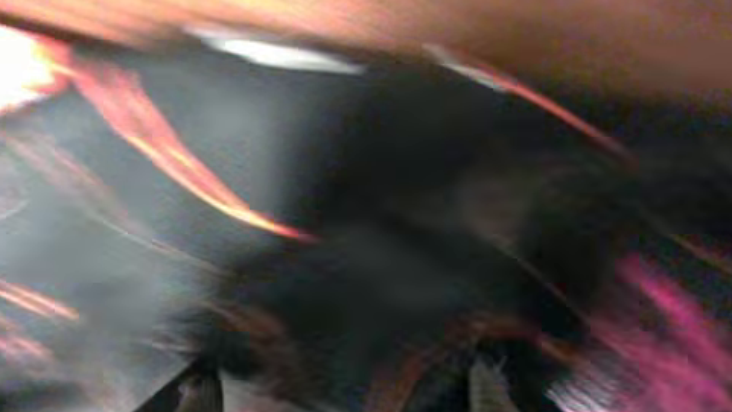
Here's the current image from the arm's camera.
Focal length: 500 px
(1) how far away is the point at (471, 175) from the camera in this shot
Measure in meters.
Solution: Depth: 0.092 meters.
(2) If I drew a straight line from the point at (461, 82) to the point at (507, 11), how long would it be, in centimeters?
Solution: roughly 1.4 centimeters
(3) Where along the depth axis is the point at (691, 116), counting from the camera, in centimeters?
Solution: Looks like 8.4 centimeters.
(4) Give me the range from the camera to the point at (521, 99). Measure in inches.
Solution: It's about 3.4 inches away.
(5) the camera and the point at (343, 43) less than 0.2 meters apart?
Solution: Yes
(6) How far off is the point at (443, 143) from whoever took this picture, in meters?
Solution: Close to 0.091 meters.
